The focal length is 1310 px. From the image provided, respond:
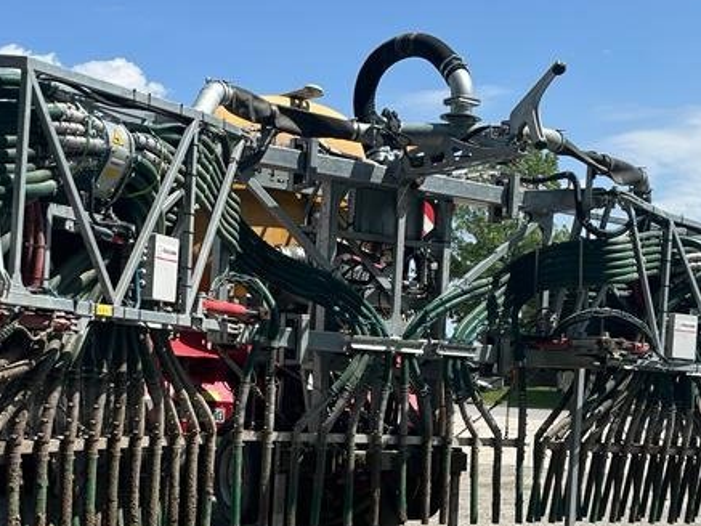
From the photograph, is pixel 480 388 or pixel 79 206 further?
pixel 480 388

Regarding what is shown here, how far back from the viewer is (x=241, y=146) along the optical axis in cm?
805

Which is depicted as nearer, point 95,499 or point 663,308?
point 95,499

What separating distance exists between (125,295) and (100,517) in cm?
116

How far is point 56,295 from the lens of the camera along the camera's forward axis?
6.60 m

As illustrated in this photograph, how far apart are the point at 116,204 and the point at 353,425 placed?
2338mm

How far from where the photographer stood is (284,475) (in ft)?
28.0

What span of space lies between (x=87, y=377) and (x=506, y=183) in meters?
4.11

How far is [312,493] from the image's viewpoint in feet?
28.6

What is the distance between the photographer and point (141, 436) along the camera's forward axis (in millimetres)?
6783

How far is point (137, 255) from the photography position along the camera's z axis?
6784mm

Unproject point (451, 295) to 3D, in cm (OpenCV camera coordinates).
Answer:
(72, 23, 923)

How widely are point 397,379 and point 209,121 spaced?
7.69ft

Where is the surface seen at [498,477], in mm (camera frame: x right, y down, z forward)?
(1054, 1528, 9212)

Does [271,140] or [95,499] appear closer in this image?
[95,499]

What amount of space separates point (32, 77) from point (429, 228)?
4097 mm

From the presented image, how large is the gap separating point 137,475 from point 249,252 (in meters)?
2.15

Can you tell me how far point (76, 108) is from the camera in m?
6.73

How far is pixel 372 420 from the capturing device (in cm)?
874

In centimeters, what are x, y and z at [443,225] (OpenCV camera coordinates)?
(69, -27, 969)

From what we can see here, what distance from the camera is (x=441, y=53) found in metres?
9.23
